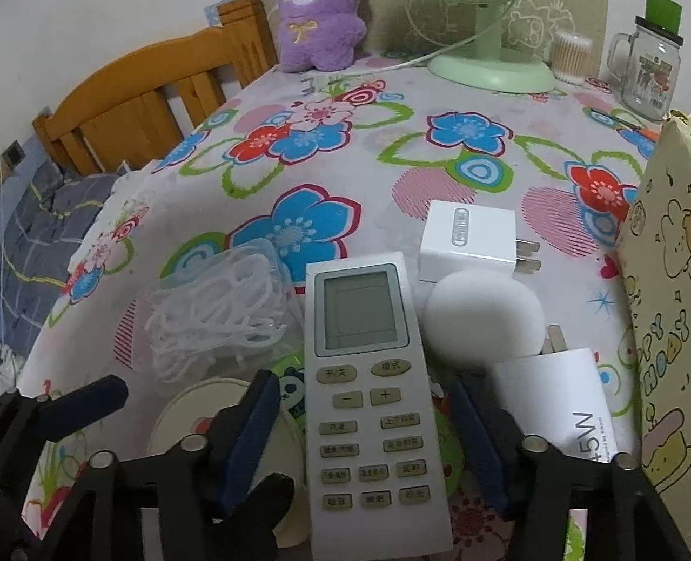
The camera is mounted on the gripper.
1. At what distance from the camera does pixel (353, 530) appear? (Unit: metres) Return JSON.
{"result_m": 0.079}
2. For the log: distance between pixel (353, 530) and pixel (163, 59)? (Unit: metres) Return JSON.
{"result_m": 0.756}
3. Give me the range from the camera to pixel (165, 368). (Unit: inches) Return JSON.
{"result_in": 5.6}
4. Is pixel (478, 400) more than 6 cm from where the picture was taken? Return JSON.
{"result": true}
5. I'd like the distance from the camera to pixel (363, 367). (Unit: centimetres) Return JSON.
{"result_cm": 11.3}
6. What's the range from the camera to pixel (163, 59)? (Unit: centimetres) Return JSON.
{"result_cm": 48.3}
